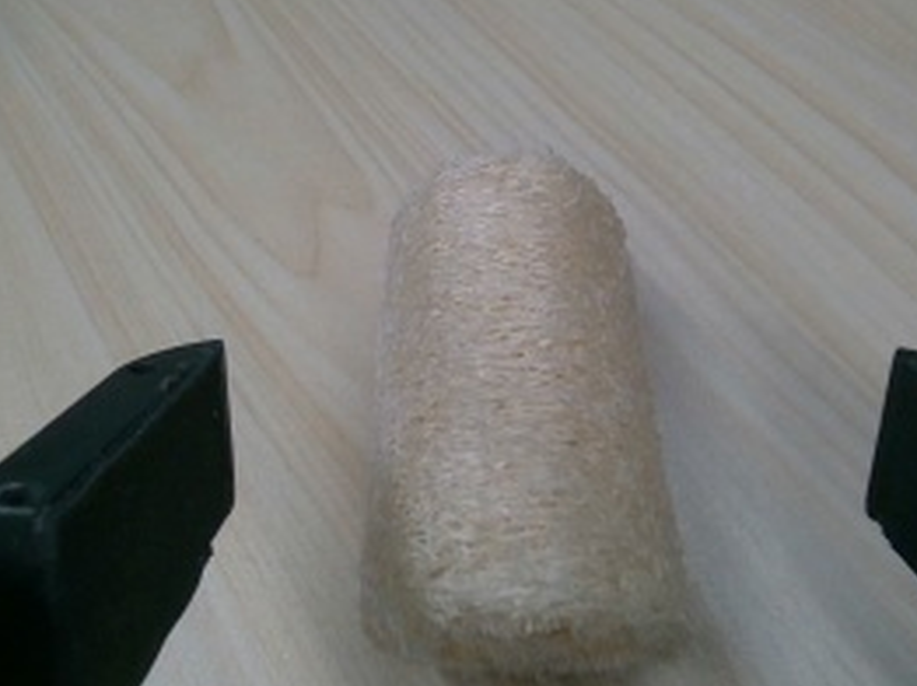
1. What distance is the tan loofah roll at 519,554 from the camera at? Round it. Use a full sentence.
From where the picture was taken, the tan loofah roll at 519,554 is about 10 cm away.
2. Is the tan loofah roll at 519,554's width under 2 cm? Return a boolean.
False
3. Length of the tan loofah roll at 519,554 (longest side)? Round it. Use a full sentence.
Along its longest axis, the tan loofah roll at 519,554 measures 8 cm.
